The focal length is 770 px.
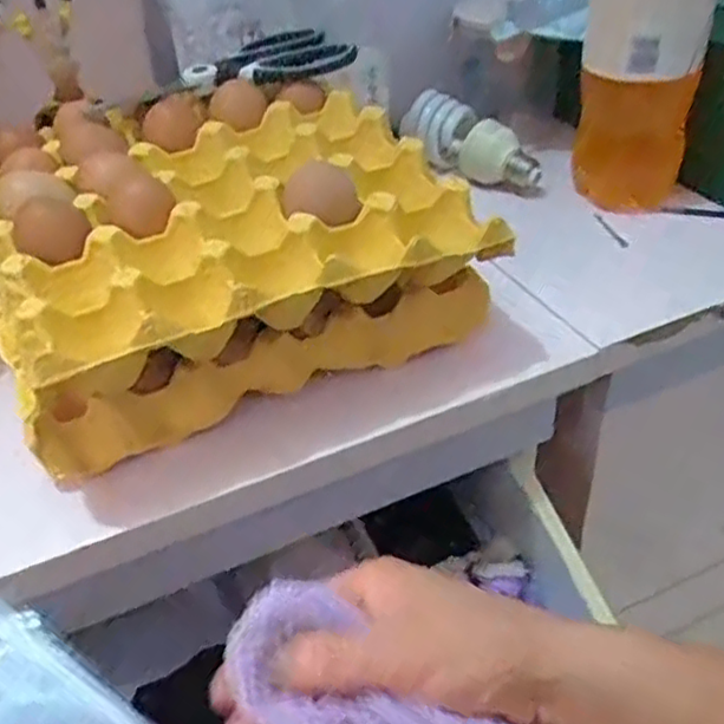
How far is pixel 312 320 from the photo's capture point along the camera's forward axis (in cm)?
47.0

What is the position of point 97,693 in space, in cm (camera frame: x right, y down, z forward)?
(-9.9, 12.4, 28.4)

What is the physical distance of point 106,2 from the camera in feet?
1.880

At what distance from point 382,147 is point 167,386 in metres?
0.217

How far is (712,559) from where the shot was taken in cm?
99.8

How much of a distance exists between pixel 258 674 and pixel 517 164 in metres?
0.527

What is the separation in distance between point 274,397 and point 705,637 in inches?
32.52

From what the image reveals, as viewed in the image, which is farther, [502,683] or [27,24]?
[27,24]

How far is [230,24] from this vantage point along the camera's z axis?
25.13 inches

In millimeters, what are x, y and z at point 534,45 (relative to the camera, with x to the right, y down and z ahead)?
(150, -275, 683)

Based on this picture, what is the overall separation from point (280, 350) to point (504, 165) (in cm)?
31.7

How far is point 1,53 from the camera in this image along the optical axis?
0.563 metres

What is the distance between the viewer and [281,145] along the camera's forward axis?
0.527m

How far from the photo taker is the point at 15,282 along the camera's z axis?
1.361ft

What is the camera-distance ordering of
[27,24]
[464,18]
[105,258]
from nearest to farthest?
1. [105,258]
2. [27,24]
3. [464,18]

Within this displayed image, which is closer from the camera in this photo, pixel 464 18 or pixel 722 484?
pixel 464 18

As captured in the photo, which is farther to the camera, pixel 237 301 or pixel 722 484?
pixel 722 484

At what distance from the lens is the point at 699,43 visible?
56.5 centimetres

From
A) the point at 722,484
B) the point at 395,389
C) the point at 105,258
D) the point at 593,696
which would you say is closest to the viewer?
the point at 593,696

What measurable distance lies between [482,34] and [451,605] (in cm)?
59.8

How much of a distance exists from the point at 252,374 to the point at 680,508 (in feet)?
2.356

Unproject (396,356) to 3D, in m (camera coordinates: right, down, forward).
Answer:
(0.022, -0.004, 0.499)

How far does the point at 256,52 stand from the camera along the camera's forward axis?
1.899 ft
